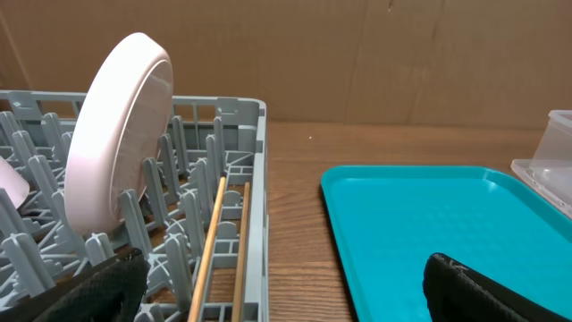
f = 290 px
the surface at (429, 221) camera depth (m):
0.36
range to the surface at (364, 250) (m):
0.32
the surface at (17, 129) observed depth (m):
0.40
